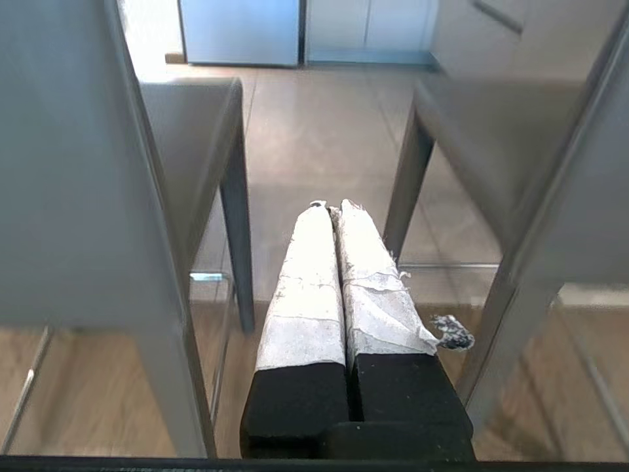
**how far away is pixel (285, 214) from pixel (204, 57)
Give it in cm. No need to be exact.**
Close to 137 centimetres.

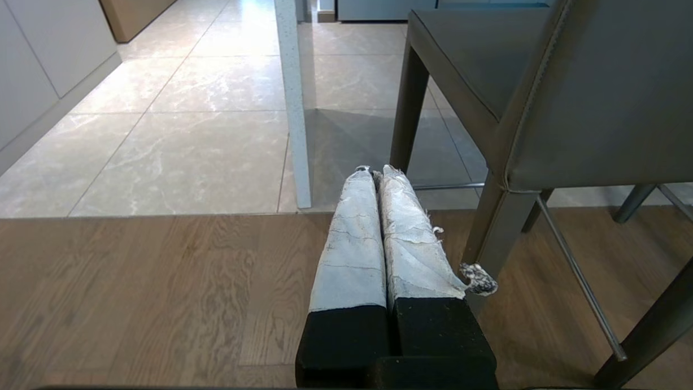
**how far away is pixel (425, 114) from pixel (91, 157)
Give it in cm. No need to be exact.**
Close to 121 centimetres.

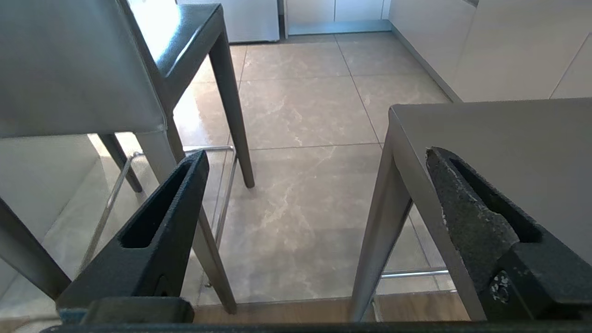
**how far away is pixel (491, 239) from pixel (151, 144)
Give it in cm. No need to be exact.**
Close to 39 centimetres.

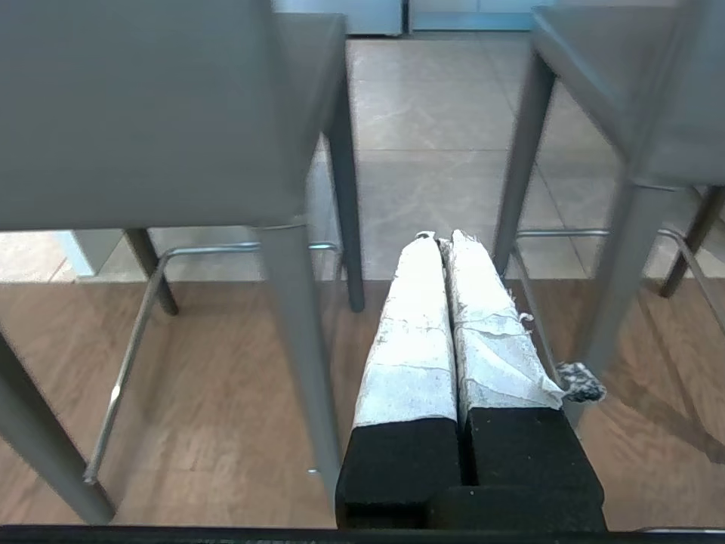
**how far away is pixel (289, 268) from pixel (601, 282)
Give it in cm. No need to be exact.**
Close to 31 centimetres.

